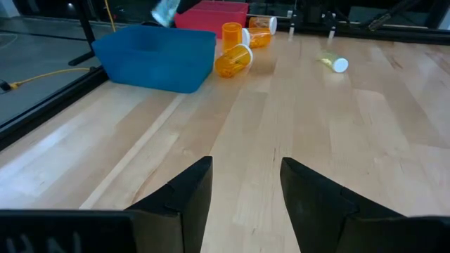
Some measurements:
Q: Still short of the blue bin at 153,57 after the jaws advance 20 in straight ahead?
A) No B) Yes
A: A
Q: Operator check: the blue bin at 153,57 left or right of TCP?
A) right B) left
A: B
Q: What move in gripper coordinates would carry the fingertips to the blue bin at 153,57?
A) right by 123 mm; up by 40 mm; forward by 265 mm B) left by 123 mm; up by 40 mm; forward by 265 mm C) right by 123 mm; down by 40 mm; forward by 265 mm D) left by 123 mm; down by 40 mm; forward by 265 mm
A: B
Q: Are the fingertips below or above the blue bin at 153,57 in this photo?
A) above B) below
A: B
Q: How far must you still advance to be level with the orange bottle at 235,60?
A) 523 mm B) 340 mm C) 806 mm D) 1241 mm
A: B
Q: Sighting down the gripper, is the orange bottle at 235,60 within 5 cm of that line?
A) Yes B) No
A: A
